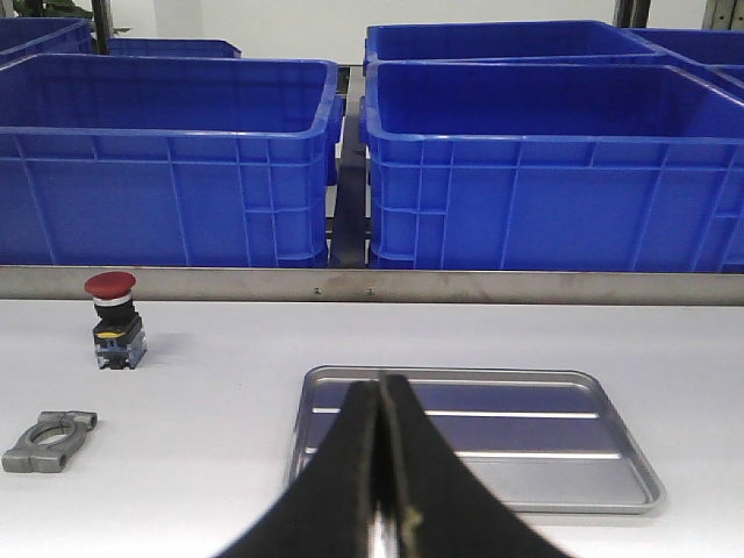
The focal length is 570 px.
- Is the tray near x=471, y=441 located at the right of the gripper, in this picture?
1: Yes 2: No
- 1
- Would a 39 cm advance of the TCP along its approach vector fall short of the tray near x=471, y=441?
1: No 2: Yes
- 1
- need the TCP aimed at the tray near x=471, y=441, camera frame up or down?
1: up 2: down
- 2
